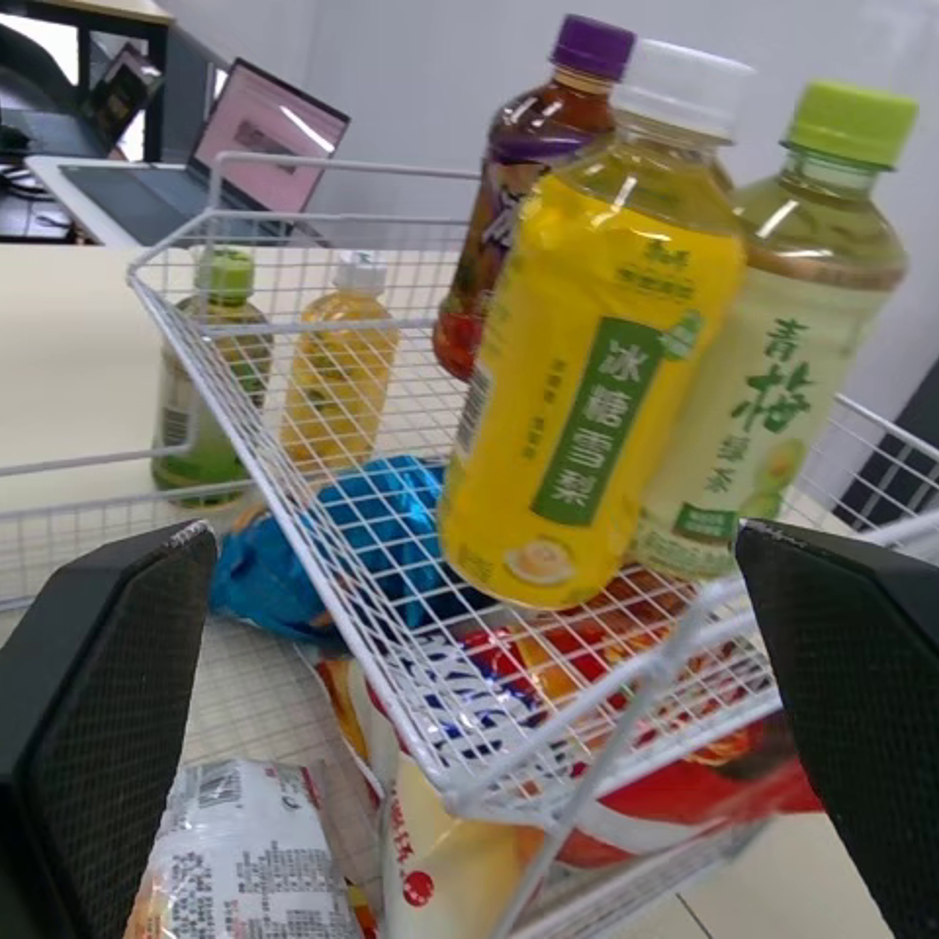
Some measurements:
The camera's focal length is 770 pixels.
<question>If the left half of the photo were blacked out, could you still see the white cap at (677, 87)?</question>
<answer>Yes</answer>
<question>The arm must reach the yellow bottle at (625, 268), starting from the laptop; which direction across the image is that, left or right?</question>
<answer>Right</answer>
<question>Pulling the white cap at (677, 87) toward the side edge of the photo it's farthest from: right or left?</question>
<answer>Left</answer>
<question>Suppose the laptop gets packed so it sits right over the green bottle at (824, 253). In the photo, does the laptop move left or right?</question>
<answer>Right</answer>
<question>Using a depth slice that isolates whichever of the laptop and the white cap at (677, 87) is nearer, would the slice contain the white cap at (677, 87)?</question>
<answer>Yes</answer>
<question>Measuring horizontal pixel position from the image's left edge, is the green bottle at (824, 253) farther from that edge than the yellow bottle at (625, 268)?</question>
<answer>Yes</answer>
